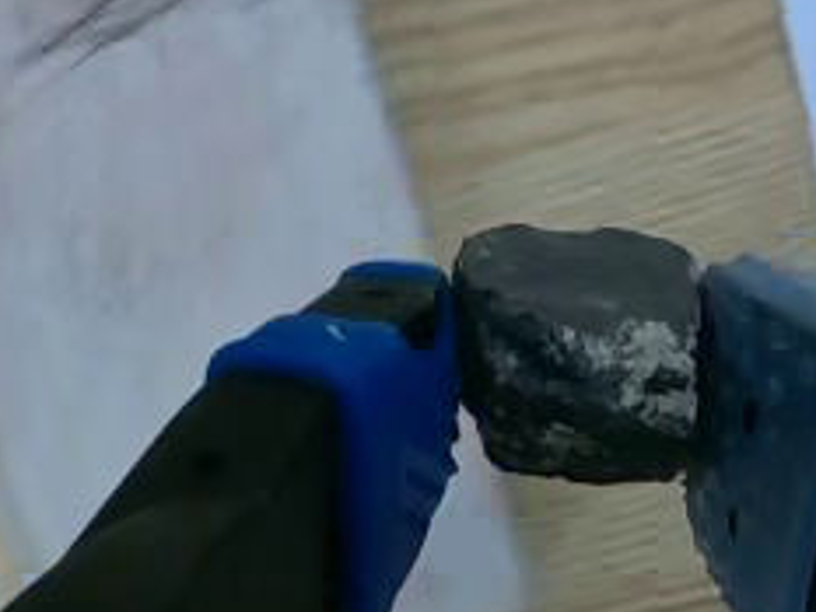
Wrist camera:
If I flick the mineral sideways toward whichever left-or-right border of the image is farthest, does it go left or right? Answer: Left
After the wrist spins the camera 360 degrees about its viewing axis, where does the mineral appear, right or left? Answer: Right
